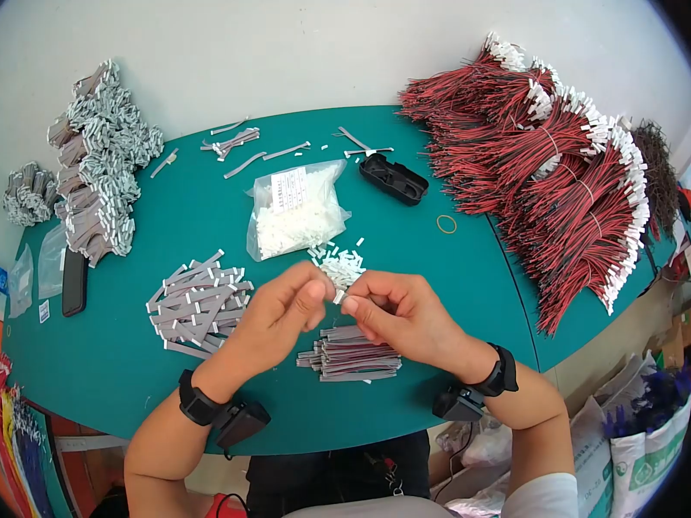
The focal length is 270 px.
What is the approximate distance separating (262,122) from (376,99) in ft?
0.809

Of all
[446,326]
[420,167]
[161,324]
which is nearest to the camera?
[446,326]

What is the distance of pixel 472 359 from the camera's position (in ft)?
0.698

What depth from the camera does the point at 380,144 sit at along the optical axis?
1.486 feet

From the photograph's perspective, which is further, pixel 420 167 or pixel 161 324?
pixel 420 167

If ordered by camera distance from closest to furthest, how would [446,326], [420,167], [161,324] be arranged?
[446,326] → [161,324] → [420,167]

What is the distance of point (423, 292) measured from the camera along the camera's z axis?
0.214 m

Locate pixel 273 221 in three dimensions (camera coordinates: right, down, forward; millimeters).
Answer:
(-92, -48, 331)

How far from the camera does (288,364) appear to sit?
0.941 ft

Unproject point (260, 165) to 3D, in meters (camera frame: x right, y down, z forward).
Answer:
(-0.146, -0.162, 0.423)

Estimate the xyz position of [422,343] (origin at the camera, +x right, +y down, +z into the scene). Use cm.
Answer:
(6.5, 7.1, 20.8)

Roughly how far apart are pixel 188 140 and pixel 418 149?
1.558 feet

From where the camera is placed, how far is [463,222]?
0.390 m

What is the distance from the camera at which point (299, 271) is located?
23.4 centimetres

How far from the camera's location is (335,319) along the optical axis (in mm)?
315

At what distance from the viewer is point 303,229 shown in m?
0.323

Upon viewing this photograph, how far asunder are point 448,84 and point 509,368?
0.520 metres

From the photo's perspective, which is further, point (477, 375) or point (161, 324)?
point (161, 324)

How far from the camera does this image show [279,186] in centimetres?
33.6

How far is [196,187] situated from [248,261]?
18.8 centimetres

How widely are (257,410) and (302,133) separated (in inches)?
17.95

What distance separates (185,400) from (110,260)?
1.051ft
